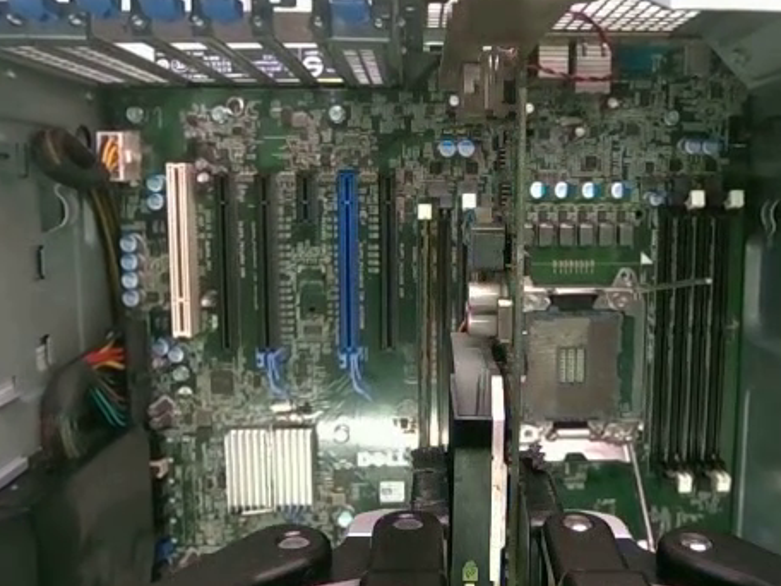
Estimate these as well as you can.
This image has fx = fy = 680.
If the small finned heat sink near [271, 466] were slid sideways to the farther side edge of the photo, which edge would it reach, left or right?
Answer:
right
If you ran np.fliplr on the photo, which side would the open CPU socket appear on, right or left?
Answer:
left
